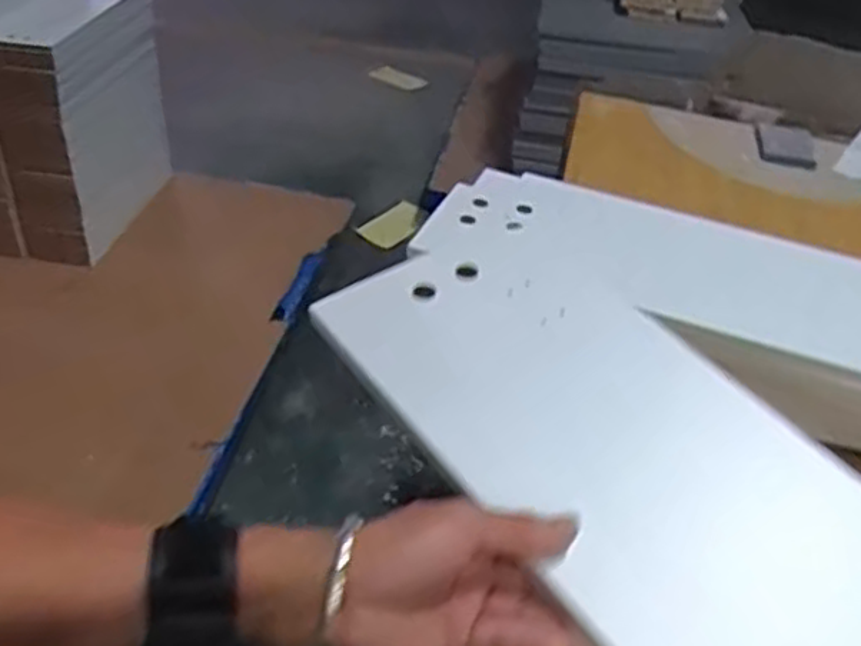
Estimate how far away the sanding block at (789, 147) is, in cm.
118.3
